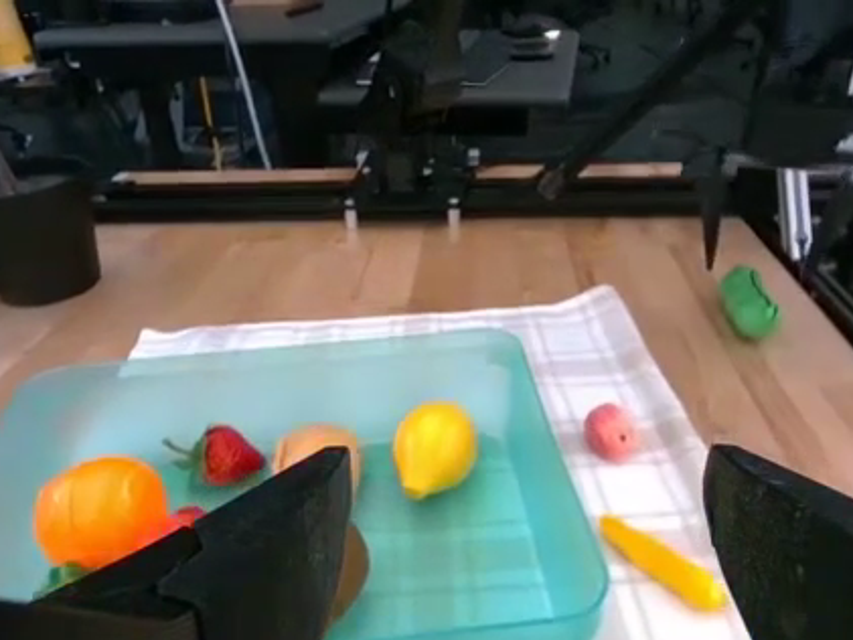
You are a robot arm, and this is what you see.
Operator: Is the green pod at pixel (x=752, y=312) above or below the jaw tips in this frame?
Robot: Above
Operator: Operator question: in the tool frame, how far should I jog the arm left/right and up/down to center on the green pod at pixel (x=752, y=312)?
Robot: Right by 0.199 m, then down by 0.065 m
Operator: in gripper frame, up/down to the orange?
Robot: Down by 0.098 m
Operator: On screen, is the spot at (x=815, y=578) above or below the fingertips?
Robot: Below
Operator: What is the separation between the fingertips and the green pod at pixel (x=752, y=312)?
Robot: 0.417 m
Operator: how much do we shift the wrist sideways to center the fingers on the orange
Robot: Left by 0.169 m
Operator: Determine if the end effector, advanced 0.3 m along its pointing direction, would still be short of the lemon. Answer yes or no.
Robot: No
